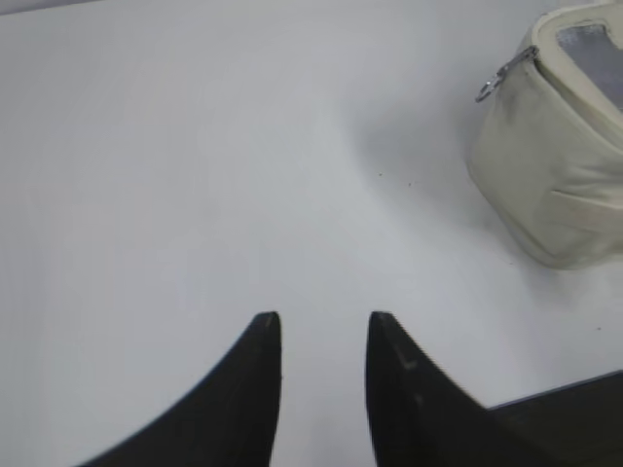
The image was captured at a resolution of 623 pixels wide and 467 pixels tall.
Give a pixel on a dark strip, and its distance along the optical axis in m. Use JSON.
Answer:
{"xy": [568, 388], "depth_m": 0.345}

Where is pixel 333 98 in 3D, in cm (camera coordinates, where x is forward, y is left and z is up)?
(51.1, -2.0, 13.0)

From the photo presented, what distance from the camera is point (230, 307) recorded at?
37.6cm

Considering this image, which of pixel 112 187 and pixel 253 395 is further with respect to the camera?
pixel 112 187

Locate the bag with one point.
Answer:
[554,164]

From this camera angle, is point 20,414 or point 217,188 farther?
point 217,188

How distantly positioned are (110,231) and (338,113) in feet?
0.818

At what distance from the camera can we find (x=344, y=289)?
388mm

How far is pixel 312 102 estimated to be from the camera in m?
0.506

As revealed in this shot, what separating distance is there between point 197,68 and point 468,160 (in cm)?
30.8

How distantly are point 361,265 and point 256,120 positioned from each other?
0.194m

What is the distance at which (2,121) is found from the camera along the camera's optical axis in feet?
1.577

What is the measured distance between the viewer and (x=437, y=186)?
0.449m

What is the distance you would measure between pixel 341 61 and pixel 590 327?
364mm

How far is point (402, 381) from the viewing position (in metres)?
0.084

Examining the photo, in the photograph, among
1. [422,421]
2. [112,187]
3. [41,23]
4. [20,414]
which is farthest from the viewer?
[41,23]

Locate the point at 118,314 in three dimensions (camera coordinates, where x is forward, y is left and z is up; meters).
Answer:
(0.372, 0.152, -0.073)

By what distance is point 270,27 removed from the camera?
0.575 meters

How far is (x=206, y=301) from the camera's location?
37.9cm
